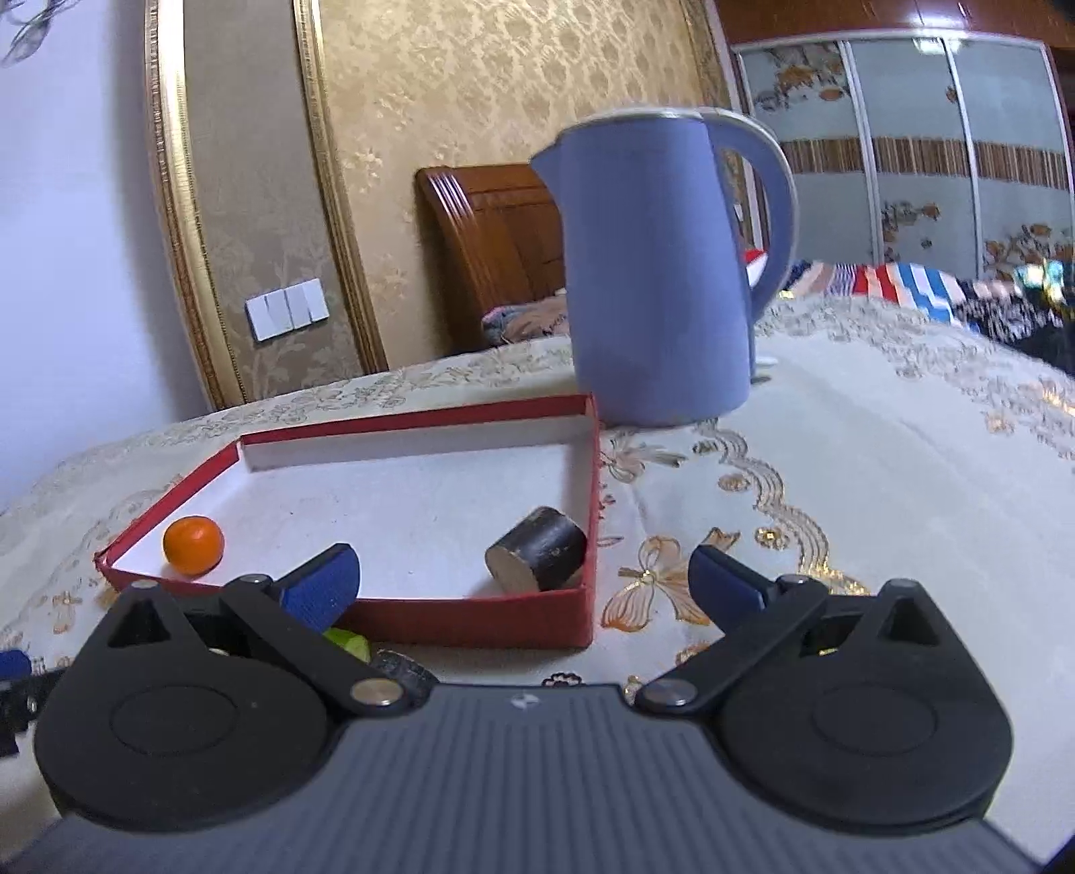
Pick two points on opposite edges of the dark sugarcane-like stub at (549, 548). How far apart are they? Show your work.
Actual size ≈ 4.5 cm
Endpoints: (501, 588), (577, 525)
Apparent size = √((577 - 501)² + (588 - 525)²) = 99 px
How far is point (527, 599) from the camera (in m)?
0.17
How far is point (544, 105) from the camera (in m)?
1.43
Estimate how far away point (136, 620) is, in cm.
6.4
